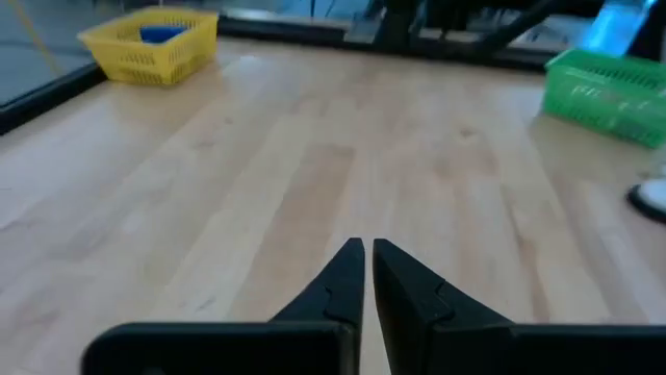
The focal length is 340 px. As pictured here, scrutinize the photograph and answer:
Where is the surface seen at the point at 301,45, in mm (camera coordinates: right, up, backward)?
(-59, 251, -578)

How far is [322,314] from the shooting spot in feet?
0.20

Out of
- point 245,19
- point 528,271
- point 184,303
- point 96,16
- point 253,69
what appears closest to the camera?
point 184,303

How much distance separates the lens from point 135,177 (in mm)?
295

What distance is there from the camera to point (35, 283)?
21.2cm

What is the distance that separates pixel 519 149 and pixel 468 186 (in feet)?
0.33

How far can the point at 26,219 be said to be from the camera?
25.2cm

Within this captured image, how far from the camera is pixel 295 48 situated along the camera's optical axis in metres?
0.56

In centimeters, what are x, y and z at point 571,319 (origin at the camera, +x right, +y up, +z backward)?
(14.9, -8.0, -21.0)

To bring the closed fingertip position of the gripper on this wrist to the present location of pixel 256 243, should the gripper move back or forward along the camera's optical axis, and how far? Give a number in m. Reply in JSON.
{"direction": "forward", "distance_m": 0.136}

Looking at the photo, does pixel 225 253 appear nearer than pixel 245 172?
Yes

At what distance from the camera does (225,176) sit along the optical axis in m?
0.30

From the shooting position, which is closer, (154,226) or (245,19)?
(154,226)

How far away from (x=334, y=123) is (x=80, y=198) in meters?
0.25

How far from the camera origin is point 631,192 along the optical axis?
0.30 metres

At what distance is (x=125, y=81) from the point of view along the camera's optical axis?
0.43 metres

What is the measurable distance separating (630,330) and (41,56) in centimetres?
357.3

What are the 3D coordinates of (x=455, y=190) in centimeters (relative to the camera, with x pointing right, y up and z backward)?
(10.7, 0.1, -30.2)

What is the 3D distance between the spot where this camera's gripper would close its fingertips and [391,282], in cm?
2.8

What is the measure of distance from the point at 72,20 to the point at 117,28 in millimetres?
3806

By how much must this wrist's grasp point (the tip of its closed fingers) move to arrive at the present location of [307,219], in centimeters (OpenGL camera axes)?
(-3.2, -0.3, -15.7)

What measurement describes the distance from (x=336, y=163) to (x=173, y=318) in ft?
0.62

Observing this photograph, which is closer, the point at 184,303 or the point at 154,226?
the point at 184,303

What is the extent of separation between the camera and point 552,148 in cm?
36.2

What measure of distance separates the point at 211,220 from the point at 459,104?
0.33 m

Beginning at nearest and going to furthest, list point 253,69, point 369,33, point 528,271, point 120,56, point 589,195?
point 528,271
point 589,195
point 120,56
point 253,69
point 369,33

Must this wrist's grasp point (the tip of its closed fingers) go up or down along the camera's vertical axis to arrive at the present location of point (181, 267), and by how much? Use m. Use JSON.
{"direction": "down", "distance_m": 0.032}
